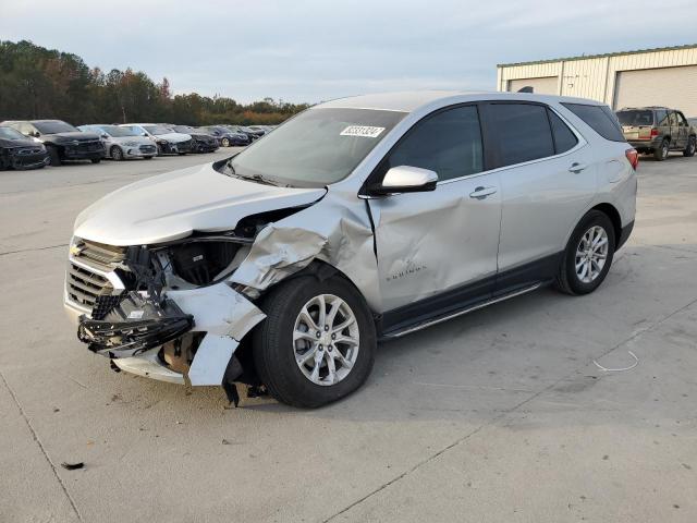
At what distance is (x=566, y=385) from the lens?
367 centimetres

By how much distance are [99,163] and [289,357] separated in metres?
21.7

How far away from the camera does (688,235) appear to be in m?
7.71

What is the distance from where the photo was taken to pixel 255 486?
2744 mm

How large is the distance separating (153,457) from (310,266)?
4.23 ft

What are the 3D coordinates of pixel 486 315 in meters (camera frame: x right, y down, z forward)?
(1.14, 0.45, 4.88)

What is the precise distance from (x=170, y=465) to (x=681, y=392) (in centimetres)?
297

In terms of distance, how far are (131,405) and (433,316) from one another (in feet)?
6.56

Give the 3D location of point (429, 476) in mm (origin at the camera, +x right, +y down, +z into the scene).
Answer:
(385, 1020, 2789)

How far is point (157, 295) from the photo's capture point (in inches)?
118

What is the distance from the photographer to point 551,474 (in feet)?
9.14

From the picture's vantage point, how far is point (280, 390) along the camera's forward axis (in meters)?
3.24

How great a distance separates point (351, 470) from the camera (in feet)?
9.37

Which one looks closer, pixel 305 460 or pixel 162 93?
pixel 305 460

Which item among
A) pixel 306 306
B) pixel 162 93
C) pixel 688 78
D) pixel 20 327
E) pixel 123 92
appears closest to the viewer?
pixel 306 306

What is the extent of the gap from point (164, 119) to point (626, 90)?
45.7 meters

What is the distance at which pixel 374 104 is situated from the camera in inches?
171

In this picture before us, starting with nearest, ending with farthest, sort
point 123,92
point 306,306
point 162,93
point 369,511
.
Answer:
1. point 369,511
2. point 306,306
3. point 123,92
4. point 162,93

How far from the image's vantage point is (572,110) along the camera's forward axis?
5188 millimetres

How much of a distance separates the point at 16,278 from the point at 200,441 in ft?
13.5

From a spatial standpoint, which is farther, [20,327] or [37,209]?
[37,209]

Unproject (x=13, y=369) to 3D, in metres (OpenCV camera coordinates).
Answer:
(-2.26, 0.73, 3.97)

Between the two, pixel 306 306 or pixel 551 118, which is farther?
pixel 551 118
